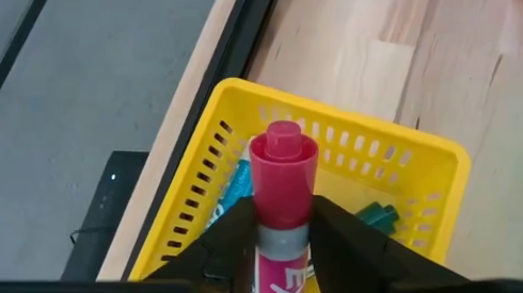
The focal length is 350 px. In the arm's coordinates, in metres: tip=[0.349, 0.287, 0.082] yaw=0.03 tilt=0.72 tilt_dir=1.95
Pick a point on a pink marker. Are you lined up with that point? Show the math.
Pink marker: pixel (281, 229)
Going straight down, the gripper lands at: (285, 213)
Offset right in the picture ≈ 0.001 m
Offset up in the picture ≈ -0.006 m
Picture right, in the arm's axes = (cos(yaw), sin(yaw)) = (cos(0.03), sin(0.03)) = (1.000, 0.030)
Picture up, in the arm's axes = (-sin(yaw), cos(yaw)) = (-0.030, 1.000)
Move = offset right * picture right + offset up * picture up = 0.001 * (1.000, 0.030) + (-0.006) * (-0.030, 1.000) = (0.001, -0.006) m
Target = tip + move = (0.349, 0.287) + (0.001, -0.006) = (0.350, 0.281) m
Length of the move = sqrt(0.001^2 + (-0.006)^2) = 0.006 m
Lined up (within 0.02 m)? 0.006 < 0.02, so yes
